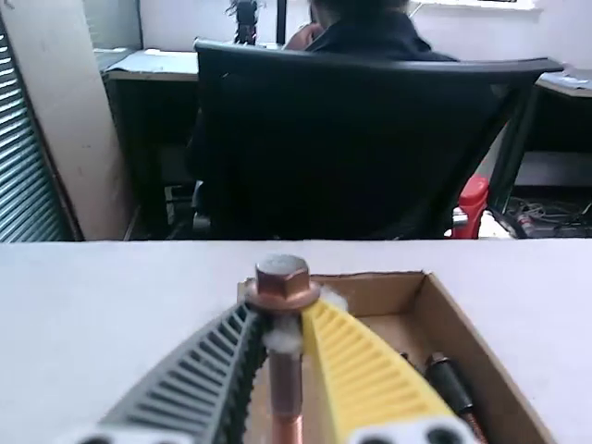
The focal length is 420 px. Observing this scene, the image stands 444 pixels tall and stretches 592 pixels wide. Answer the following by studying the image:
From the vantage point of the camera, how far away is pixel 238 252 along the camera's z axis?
1.492ft

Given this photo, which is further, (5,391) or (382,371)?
(5,391)

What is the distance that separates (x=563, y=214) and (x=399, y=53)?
2175 mm

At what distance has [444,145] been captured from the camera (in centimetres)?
65.8

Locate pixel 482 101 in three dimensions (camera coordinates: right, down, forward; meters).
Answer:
(0.276, -0.181, 0.621)

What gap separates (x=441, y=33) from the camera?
2.248 m

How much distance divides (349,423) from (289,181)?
597 mm

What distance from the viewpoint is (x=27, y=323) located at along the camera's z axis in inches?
13.36

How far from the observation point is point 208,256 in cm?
44.4

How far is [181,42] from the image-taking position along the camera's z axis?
216.4cm

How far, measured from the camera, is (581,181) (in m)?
2.427

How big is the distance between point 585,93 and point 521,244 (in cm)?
176.8

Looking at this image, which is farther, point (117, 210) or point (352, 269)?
point (117, 210)

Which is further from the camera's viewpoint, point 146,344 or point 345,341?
point 146,344

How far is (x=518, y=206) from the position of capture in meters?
2.394

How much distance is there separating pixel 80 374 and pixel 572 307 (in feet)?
1.412

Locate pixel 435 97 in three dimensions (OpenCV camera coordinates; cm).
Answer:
(19.9, -18.1, 60.1)
